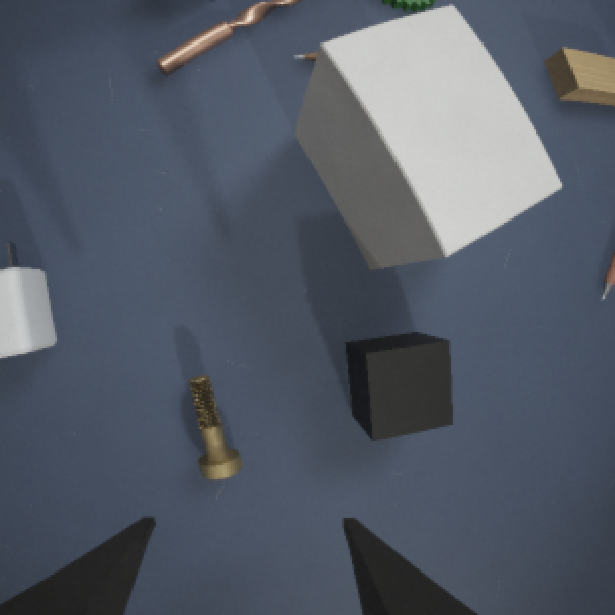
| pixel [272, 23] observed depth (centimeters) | 21.3 |
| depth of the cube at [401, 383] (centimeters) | 18.7 |
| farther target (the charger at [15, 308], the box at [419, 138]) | charger |
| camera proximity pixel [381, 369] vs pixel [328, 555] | pixel [381, 369] |
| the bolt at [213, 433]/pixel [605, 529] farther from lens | pixel [605, 529] |
